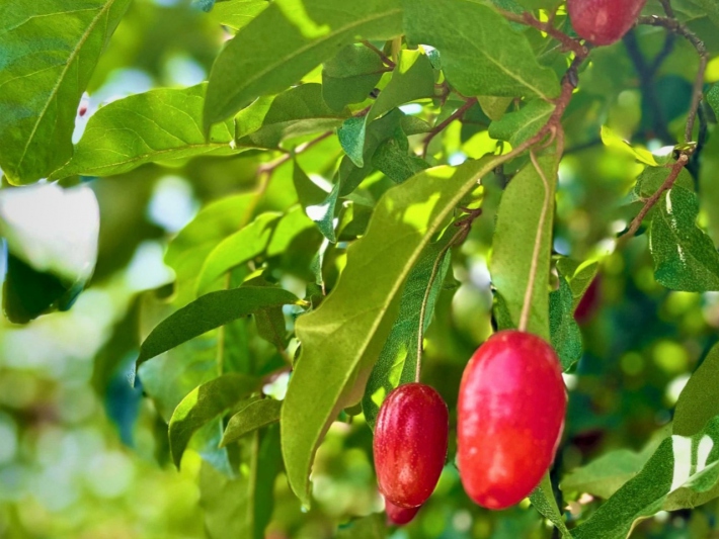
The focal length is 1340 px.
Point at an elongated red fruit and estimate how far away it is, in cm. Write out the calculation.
Location: (508, 418)
Opposite edges: (494, 507), (523, 333)
Size in pixels = √((523 − 494)² + (507 − 333)²) = 176 px
Physical size ≈ 2.1 cm
Distance from the camera = focal length × physical size / size in pixels = 1340 × 2.1 / 176 = 16.0 cm
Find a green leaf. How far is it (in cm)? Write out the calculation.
Location: (364, 308)
Opposite edges: (288, 475), (440, 169)
Size in pixels = √((440 − 288)² + (475 − 169)²) = 342 px
Physical size ≈ 4.6 cm
Distance from the camera = focal length × physical size / size in pixels = 1340 × 4.6 / 342 = 18.0 cm
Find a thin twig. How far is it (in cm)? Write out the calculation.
Location: (433, 273)
Opposite edges: (415, 380), (466, 208)
Size in pixels = √((466 − 415)² + (380 − 208)²) = 179 px
Physical size ≈ 2.8 cm
Distance from the camera = focal length × physical size / size in pixels = 1340 × 2.8 / 179 = 21.0 cm
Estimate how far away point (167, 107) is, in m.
0.23
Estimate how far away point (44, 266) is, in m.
0.25
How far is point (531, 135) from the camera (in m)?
0.18
